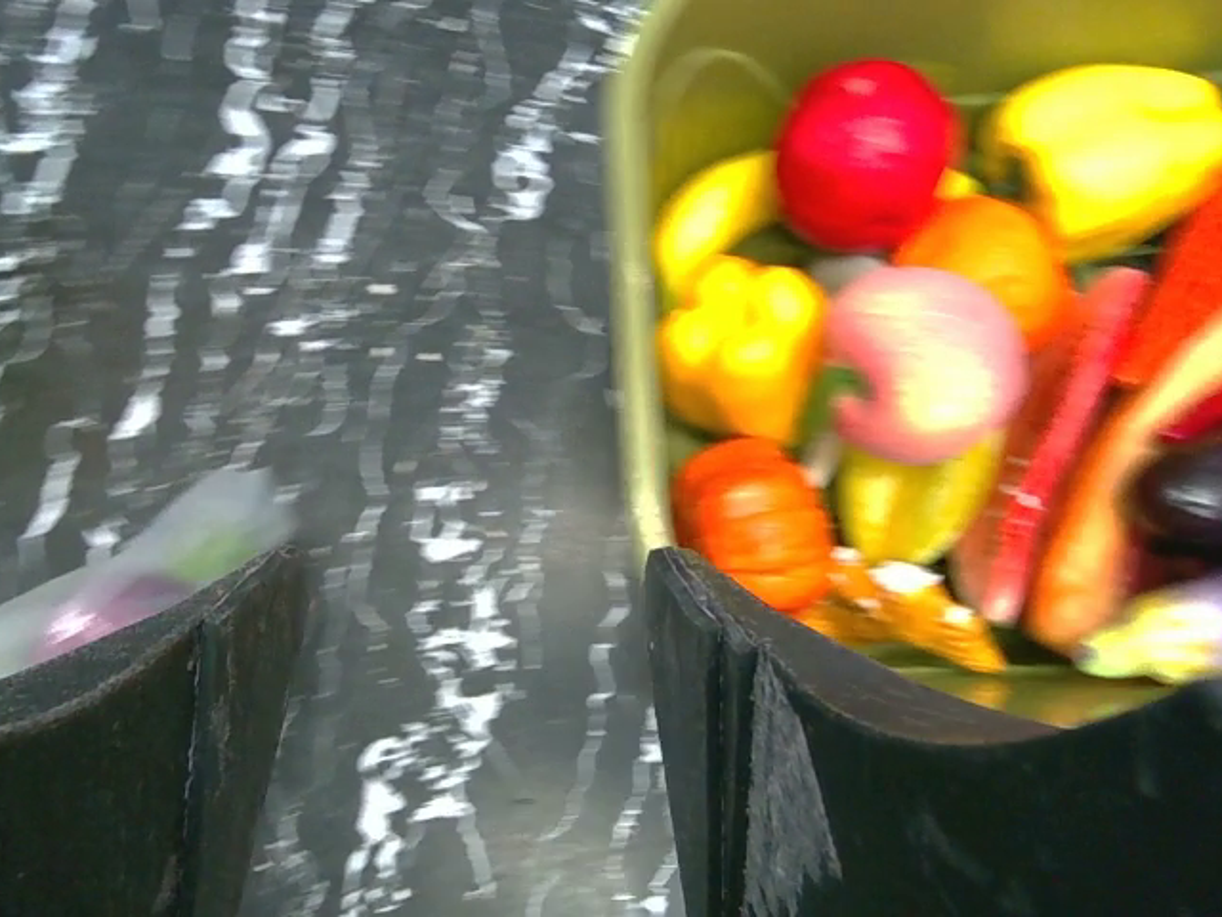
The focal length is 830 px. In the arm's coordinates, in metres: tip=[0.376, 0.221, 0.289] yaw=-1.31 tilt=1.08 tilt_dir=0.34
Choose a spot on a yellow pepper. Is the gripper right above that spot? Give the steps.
Yellow pepper: at (1121, 132)
Going straight down, the gripper lands at: (576, 607)
Gap right in the image: about 0.231 m
Gap up in the image: about 0.184 m
Image right, in the arm's axes = (cos(yaw), sin(yaw)) = (cos(-1.31), sin(-1.31)) = (0.258, -0.966)
Image up, in the arm's axes = (-sin(yaw), cos(yaw)) = (0.966, 0.258)
Move = gap right * image right + gap up * image up = 0.231 * (0.258, -0.966) + 0.184 * (0.966, 0.258) = (0.237, -0.176) m
New position = tip + move = (0.376, 0.221) + (0.237, -0.176) = (0.613, 0.045) m
Length of the move = sqrt(0.237^2 + (-0.176)^2) = 0.295 m
Lined up (within 0.02 m)? 0.295 >= 0.02, so no
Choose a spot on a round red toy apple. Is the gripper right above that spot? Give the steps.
Round red toy apple: at (869, 134)
Going straight down, the gripper lands at: (576, 607)
Gap right in the image: about 0.123 m
Gap up in the image: about 0.170 m
Image right, in the arm's axes = (cos(yaw), sin(yaw)) = (cos(-1.31), sin(-1.31)) = (0.258, -0.966)
Image up, in the arm's axes = (-sin(yaw), cos(yaw)) = (0.966, 0.258)
Move = gap right * image right + gap up * image up = 0.123 * (0.258, -0.966) + 0.170 * (0.966, 0.258) = (0.196, -0.075) m
New position = tip + move = (0.376, 0.221) + (0.196, -0.075) = (0.572, 0.146) m
Length of the move = sqrt(0.196^2 + (-0.075)^2) = 0.210 m
Lined up (within 0.02 m)? 0.210 >= 0.02, so no
